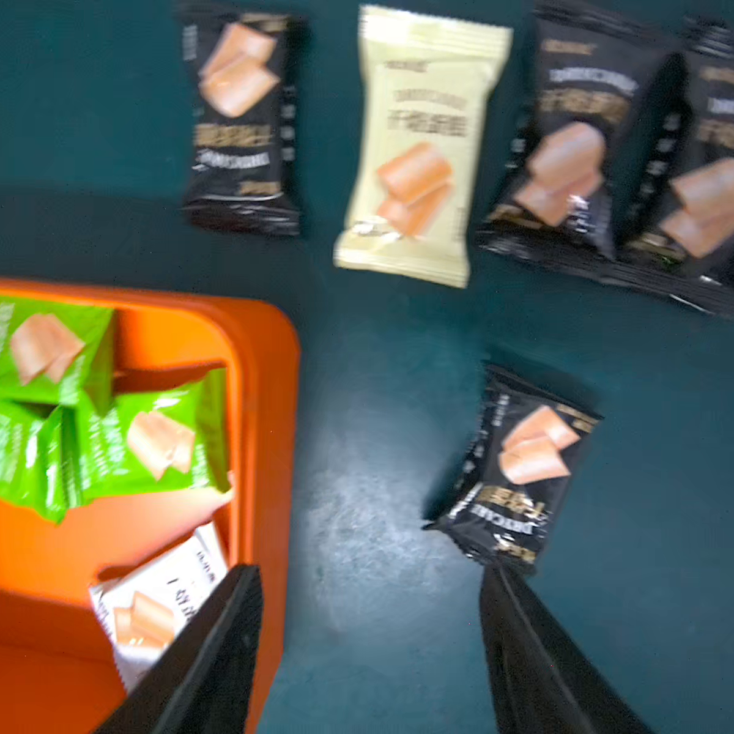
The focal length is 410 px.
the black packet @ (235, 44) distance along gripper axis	14.4 centimetres
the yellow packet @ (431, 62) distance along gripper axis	13.0 centimetres
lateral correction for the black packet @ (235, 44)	left
